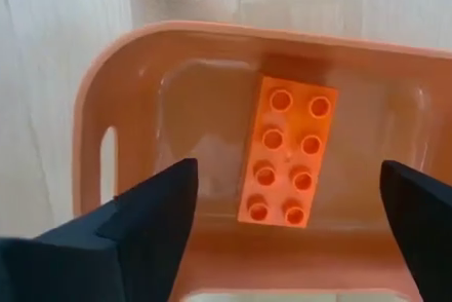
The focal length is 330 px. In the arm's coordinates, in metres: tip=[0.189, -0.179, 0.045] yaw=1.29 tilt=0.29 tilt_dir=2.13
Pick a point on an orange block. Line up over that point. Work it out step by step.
Orange block: pixel (294, 103)
Going straight down, the gripper lands at: (272, 160)
Gap right in the image ≈ 0.009 m
Gap up in the image ≈ 0.023 m
Image right, in the arm's axes = (cos(yaw), sin(yaw)) = (cos(1.29), sin(1.29)) = (0.277, 0.961)
Image up, in the arm's axes = (-sin(yaw), cos(yaw)) = (-0.961, 0.277)
Move = gap right * image right + gap up * image up = 0.009 * (0.277, 0.961) + 0.023 * (-0.961, 0.277) = (-0.020, 0.015) m
Goal = tip + move = (0.189, -0.179) + (-0.020, 0.015) = (0.169, -0.164) m
Distance to move = sqrt((-0.020)^2 + 0.015^2) = 0.025 m
Lined up already (within 0.02 m)? 0.025 >= 0.02, so no
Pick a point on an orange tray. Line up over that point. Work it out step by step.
Orange tray: pixel (438, 108)
Going straight down, the gripper lands at: (272, 160)
Gap right in the image ≈ 0.090 m
Gap up in the image ≈ 0.018 m
Image right, in the arm's axes = (cos(yaw), sin(yaw)) = (cos(1.29), sin(1.29)) = (0.277, 0.961)
Image up, in the arm's axes = (-sin(yaw), cos(yaw)) = (-0.961, 0.277)
Move = gap right * image right + gap up * image up = 0.090 * (0.277, 0.961) + 0.018 * (-0.961, 0.277) = (0.008, 0.091) m
Goal = tip + move = (0.189, -0.179) + (0.008, 0.091) = (0.197, -0.088) m
Distance to move = sqrt(0.008^2 + 0.091^2) = 0.091 m
Lined up already (within 0.02 m)? 0.091 >= 0.02, so no
